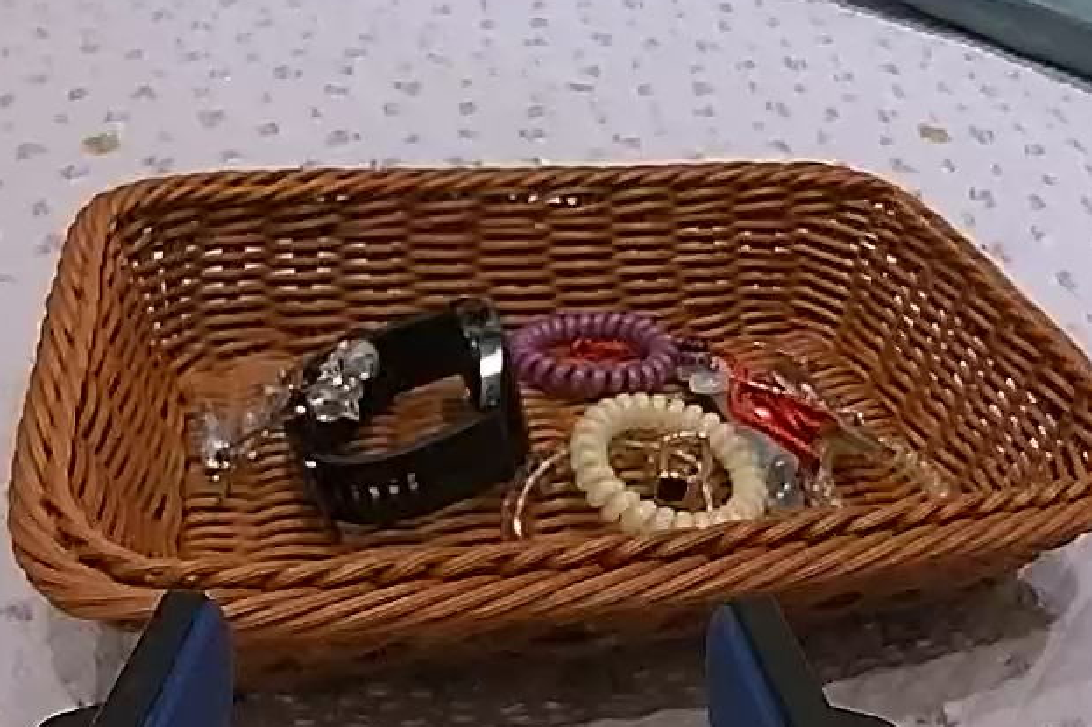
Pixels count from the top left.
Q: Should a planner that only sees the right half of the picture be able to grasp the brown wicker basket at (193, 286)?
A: No
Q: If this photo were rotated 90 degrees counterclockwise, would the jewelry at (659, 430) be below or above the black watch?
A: Above
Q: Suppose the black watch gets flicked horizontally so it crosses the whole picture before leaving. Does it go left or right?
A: Right
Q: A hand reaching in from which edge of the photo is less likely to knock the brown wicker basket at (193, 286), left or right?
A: Right
